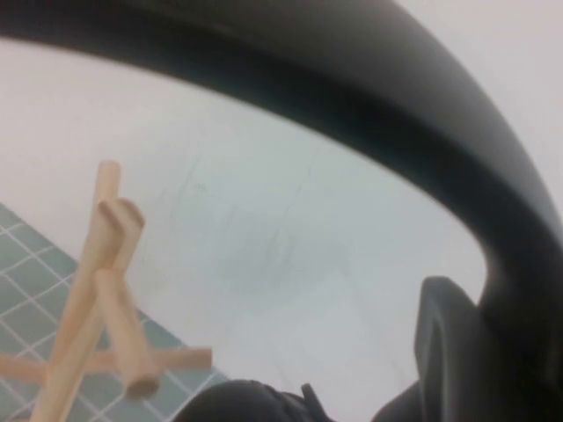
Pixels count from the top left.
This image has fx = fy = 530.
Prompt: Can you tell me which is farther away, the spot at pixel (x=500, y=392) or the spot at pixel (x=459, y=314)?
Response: spot at pixel (x=459, y=314)

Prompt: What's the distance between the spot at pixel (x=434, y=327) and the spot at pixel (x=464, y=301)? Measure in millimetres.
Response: 8

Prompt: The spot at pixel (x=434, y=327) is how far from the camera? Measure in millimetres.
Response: 102

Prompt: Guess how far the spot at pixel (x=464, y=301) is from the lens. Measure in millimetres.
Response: 100

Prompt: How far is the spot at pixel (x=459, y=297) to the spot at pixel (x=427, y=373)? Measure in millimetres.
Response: 18

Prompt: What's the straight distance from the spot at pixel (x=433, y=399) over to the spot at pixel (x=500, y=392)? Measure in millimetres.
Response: 34

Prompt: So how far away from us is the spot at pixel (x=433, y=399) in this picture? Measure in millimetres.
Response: 104

